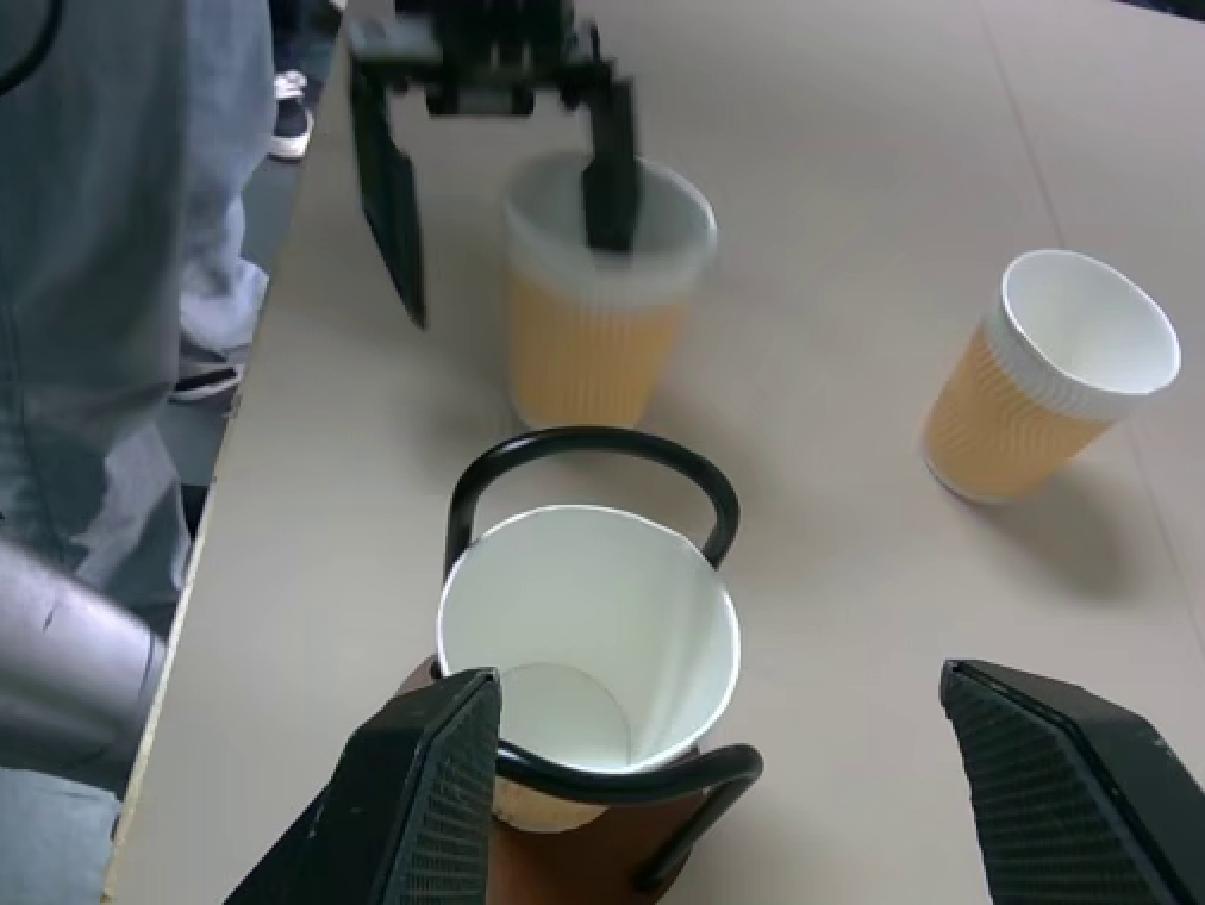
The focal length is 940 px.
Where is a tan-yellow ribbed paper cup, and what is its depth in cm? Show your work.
Pixel: (1075, 346)
Edge pixels: (987, 314), (1088, 444)
Size in pixels = sqrt((1088 - 987)^2 + (444 - 314)^2) = 165 px
Physical size: about 6.3 cm
Distance = focal length * physical size / size in pixels = 940 * 6.3 / 165 = 35.9 cm
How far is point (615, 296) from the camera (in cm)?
29.3
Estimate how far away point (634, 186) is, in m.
0.304
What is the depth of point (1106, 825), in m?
0.070
